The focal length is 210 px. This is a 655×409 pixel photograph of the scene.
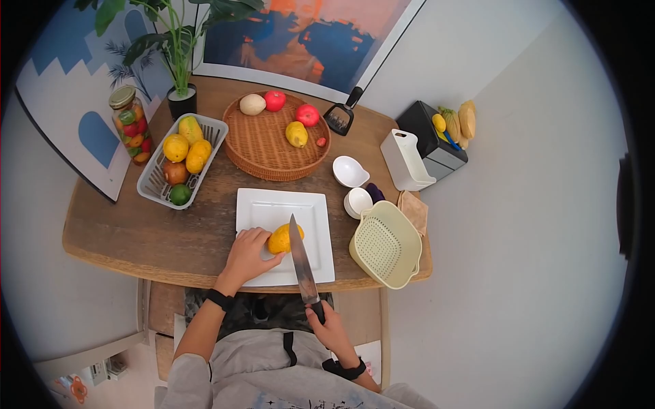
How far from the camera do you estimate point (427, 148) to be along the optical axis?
800 mm

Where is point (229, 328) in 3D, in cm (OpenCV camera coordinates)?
(-21.0, 31.0, 43.8)

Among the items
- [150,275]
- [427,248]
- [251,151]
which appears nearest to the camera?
[150,275]

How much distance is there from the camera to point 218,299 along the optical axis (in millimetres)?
347

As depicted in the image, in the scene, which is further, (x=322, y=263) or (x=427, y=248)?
(x=427, y=248)

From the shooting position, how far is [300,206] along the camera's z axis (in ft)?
1.810

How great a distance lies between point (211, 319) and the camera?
0.324 meters

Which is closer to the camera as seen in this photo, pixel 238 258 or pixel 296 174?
pixel 238 258

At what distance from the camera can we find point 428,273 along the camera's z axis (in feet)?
2.107

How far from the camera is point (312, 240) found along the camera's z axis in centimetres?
52.9

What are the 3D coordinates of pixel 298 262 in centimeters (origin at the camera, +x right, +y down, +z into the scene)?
(-2.9, 11.9, 43.7)

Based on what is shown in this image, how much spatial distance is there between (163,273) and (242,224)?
9.25 inches

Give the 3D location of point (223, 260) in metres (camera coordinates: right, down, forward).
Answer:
(-0.207, 0.125, 0.445)

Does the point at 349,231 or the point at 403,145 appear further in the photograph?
the point at 403,145

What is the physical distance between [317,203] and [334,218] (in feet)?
0.222

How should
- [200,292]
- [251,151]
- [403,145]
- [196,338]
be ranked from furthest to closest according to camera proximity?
[403,145], [251,151], [200,292], [196,338]

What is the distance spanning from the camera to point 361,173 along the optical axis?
0.637 m

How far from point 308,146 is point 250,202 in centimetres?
27.9

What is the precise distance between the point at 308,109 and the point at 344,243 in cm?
43.3

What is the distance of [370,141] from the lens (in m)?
0.786

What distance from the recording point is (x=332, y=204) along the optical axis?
2.010 ft

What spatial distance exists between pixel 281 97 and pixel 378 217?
0.501 meters

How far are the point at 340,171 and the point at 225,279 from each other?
17.15 inches
